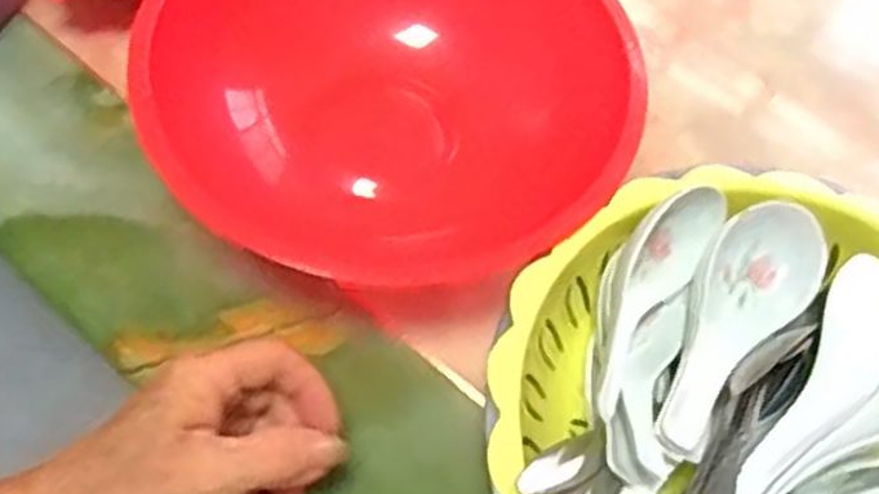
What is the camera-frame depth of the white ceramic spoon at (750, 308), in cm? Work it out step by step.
Edge pixels: (805, 208), (662, 446)
Actual size across the line of sight ≈ 11.8 cm
Apparent size = √((805 - 662)² + (446 - 208)²) = 278 px
Focal length ≈ 900 px
Depth = focal length · actual size / apparent size = 900 · 11.8 / 278 = 38.2 cm
